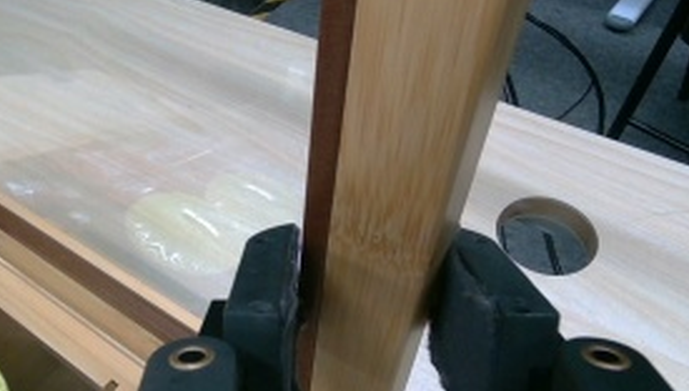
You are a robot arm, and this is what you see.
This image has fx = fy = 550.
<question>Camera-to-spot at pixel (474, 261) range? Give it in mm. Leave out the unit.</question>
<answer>88</answer>
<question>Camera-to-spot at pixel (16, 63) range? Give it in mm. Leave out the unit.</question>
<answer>396</answer>
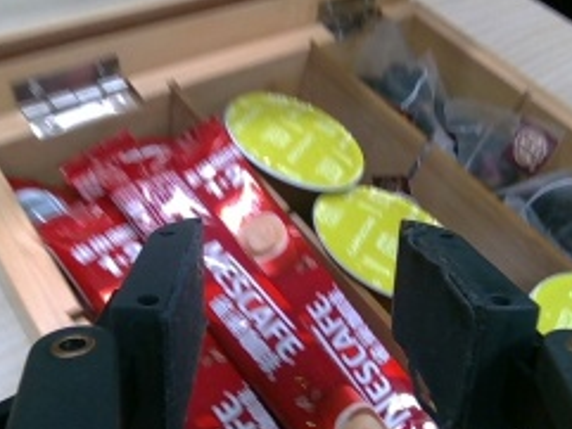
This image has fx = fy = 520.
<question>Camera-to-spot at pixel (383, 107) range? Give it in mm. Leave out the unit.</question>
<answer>211</answer>
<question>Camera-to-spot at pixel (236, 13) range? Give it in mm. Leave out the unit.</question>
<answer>207</answer>
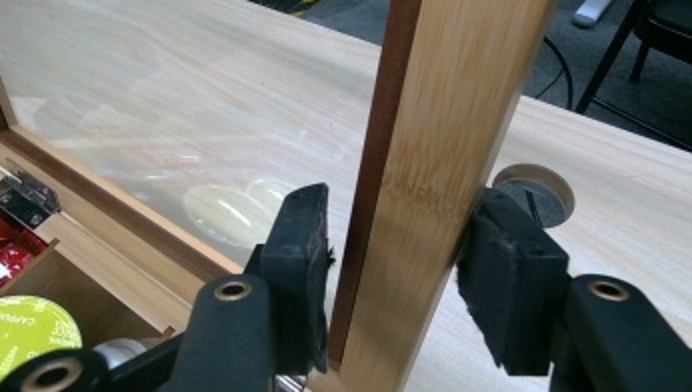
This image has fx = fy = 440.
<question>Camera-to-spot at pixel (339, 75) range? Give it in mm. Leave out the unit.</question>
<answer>349</answer>
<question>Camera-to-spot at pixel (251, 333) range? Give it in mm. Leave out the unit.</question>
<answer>60</answer>
